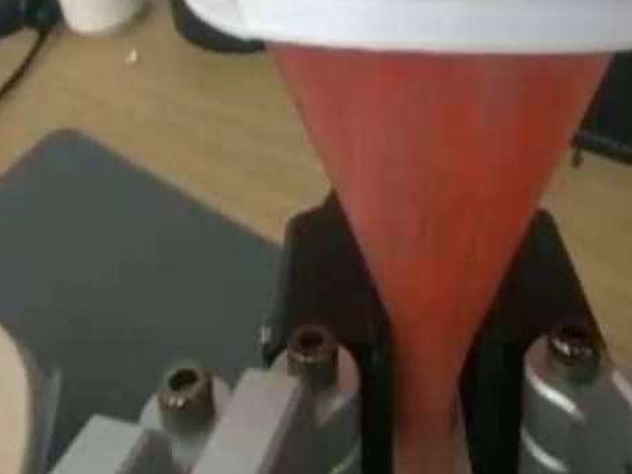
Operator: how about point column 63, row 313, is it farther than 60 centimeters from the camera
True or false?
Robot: false
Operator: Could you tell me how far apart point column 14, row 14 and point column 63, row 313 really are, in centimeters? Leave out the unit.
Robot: 27.5
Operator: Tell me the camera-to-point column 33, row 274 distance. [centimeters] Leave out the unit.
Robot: 40.7
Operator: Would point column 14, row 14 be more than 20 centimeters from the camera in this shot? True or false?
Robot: true
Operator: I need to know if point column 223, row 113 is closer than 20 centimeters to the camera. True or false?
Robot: false
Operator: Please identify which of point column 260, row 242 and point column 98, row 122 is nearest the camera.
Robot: point column 260, row 242
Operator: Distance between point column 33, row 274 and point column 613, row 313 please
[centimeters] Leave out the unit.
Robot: 31.9
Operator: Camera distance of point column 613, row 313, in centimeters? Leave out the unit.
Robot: 32.5
